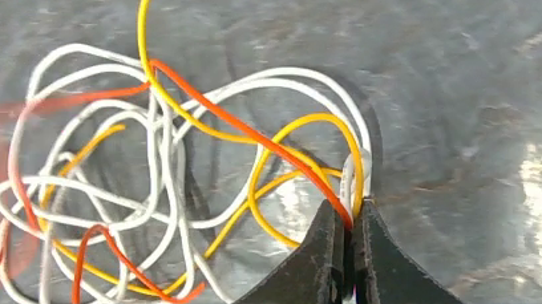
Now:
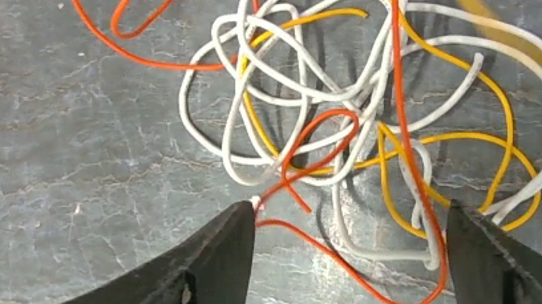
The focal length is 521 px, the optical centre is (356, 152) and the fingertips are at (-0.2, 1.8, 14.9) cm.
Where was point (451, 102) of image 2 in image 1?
[251, 176]
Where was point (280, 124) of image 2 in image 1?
[106, 258]
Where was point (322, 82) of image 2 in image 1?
[124, 207]
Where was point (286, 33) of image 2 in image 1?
[68, 180]
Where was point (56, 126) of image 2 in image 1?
out of view
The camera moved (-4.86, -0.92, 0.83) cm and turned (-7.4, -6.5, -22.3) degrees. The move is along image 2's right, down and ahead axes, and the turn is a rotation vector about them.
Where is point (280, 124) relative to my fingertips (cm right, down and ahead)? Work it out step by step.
Same point in image 1: (106, 258)
Lens distortion: small
Without the rotation = (106, 258) rotated by (7.4, 6.5, 22.3) degrees = (168, 102)
Parallax in x = 168 − 280 = -112 px
Pixels from centre = 168 − 356 = -188 px
Depth = (focal length × move right − pixels from centre × move ahead) / parallax = (521 × (-4.86) − (-188) × 0.83) / (-112) = (-2532.06 − (-156.04)) / (-112) = -2376.02 / (-112) = 21.2 cm
Right of the camera = (x − centre x) × depth / focal length = (280 − 356) × 21.2 / 521 = -3.1 cm
Down from the camera = (y − centre y) × depth / focal length = (124 − 152) × 21.2 / 521 = -1.1 cm
From the fingertips = (right, down, depth) − fingertips = (-3.1, -1.1, 21.2) − (-0.2, 1.8, 14.9) = (-2.9, -2.9, 6.3) cm
If I closed now, would that point be between the fingertips? no
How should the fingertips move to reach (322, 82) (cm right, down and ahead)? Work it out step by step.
Same point in image 1: (124, 207)
Lens distortion: small
Without the rotation = (124, 207) rotated by (7.4, 6.5, 22.3) degrees = (199, 63)
Parallax in x = 199 − 322 = -123 px
Pixels from centre = 199 − 356 = -157 px
Depth = (focal length × move right − pixels from centre × move ahead) / parallax = (521 × (-4.86) − (-157) × 0.83) / (-123) = (-2532.06 − (-130.31)) / (-123) = -2401.75 / (-123) = 19.5 cm
Right of the camera = (x − centre x) × depth / focal length = (322 − 356) × 19.5 / 521 = -1.3 cm
Down from the camera = (y − centre y) × depth / focal length = (82 − 152) × 19.5 / 521 = -2.6 cm
From the fingertips = (right, down, depth) − fingertips = (-1.3, -2.6, 19.5) − (-0.2, 1.8, 14.9) = (-1.1, -4.4, 4.6) cm
If I closed now, would that point be between the fingertips? no
